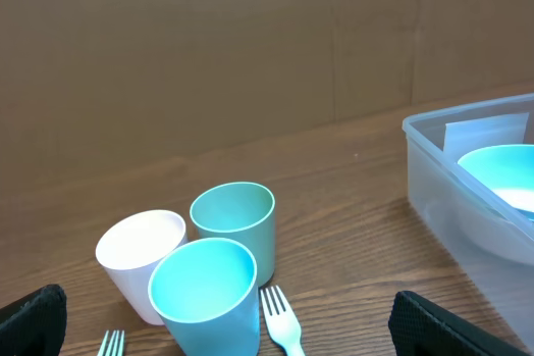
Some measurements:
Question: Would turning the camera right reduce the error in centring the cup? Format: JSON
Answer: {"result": "no"}

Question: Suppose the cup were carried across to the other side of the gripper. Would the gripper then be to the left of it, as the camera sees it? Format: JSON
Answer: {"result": "yes"}

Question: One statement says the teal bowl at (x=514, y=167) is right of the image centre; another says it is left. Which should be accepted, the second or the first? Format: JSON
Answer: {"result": "the first"}

